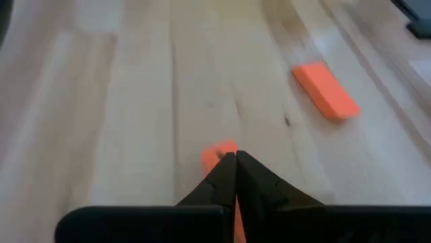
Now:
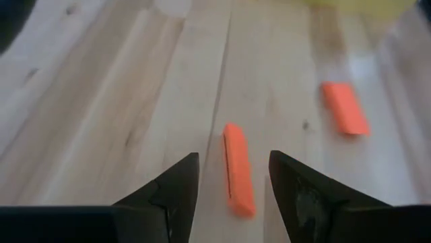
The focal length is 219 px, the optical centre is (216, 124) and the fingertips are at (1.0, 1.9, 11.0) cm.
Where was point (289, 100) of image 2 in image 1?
[260, 95]
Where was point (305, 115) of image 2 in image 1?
[283, 108]
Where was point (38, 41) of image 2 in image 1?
out of view
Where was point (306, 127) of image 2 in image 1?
[289, 122]
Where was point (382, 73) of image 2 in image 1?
[350, 42]
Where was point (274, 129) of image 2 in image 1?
[251, 134]
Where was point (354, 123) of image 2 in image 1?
[340, 105]
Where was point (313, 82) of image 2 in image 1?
[281, 68]
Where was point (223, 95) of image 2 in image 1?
[181, 109]
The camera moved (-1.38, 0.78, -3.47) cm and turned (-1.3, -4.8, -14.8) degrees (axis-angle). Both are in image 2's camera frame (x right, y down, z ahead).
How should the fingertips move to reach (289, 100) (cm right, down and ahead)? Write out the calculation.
In image 1: (260, 95)
Lens distortion: small
Corrected for the turn = (260, 95) rotated by (1.3, 4.8, 14.8) degrees = (286, 104)
Parallax in y = 104 - 100 = 4 px, too small to triangulate
Depth by eye: about 19.3 cm
Right of the camera = (x - centre x) * depth / focal length = (289 - 216) * 19.3 / 219 = 6.4 cm
Down from the camera = (y - centre y) * depth / focal length = (100 - 124) * 19.3 / 219 = -2.1 cm
From the fingertips = (right, down, depth) - fingertips = (6.4, -2.1, 19.3) - (1.0, 1.9, 11.0) = (5.4, -4.0, 8.3) cm
Would closing now pinch that exact spot? no
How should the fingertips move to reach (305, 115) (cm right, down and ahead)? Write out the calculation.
In image 1: (283, 108)
Lens distortion: small
Corrected for the turn = (283, 108) rotated by (1.3, 4.8, 14.8) degrees = (306, 123)
Parallax in y = 123 - 115 = 8 px, too small to triangulate
Depth by eye: about 18.8 cm
Right of the camera = (x - centre x) * depth / focal length = (305 - 216) * 18.8 / 219 = 7.6 cm
Down from the camera = (y - centre y) * depth / focal length = (115 - 124) * 18.8 / 219 = -0.8 cm
From the fingertips = (right, down, depth) - fingertips = (7.6, -0.8, 18.8) - (1.0, 1.9, 11.0) = (6.6, -2.7, 7.8) cm
Would closing now pinch that exact spot? no
